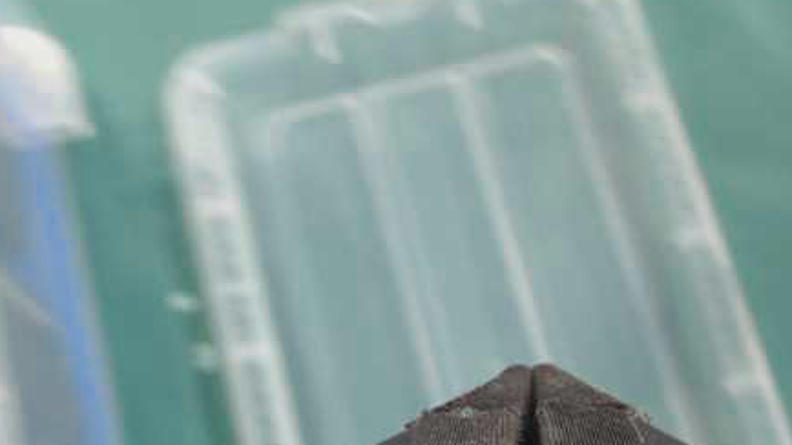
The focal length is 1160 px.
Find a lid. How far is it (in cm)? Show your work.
Position in the image: (458, 228)
Edge pixels: (213, 333), (714, 212)
Apparent span = √((714 − 213)² + (333 − 212)²) = 515 px
Physical span ≈ 20.2 cm
Depth = focal length × physical span / apparent span = 1160 × 20.2 / 515 = 45.5 cm
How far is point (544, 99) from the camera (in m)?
0.484
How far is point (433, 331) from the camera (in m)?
0.455
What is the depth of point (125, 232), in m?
0.465
